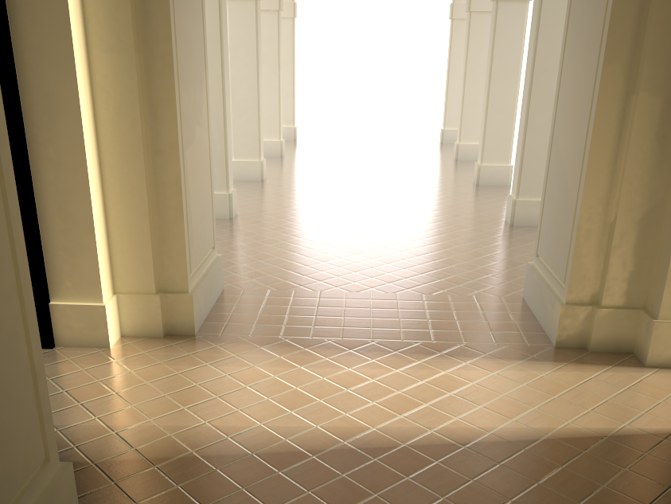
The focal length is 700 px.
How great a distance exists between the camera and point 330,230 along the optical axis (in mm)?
11190

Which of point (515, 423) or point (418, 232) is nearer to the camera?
point (515, 423)

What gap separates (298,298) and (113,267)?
2.18 m

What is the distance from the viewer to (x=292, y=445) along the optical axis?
4.83 meters

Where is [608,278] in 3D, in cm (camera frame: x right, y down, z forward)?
(249, 25, 645)

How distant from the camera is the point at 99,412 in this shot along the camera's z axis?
525 cm

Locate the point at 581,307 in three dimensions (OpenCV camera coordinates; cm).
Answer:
(231, 53, 658)

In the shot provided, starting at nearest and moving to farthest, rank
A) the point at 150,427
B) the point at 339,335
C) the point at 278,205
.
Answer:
the point at 150,427 → the point at 339,335 → the point at 278,205

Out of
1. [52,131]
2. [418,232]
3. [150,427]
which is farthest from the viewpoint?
[418,232]

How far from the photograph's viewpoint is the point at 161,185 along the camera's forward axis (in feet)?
21.3

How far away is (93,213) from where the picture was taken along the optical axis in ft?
20.3

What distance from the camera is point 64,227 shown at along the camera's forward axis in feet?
20.4

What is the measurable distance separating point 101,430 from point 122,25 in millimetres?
3347

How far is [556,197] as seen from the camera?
7190 millimetres

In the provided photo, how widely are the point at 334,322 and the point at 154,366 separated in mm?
1994

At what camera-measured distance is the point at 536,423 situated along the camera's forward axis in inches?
205

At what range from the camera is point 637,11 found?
598 cm

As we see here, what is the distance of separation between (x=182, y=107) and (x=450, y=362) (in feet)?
11.0

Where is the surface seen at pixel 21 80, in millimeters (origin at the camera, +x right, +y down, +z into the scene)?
(-2577, -1397, 5911)

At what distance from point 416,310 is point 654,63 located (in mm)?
3200

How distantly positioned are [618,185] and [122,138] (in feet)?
14.4

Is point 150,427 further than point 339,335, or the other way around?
point 339,335

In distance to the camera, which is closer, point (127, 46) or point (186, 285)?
point (127, 46)
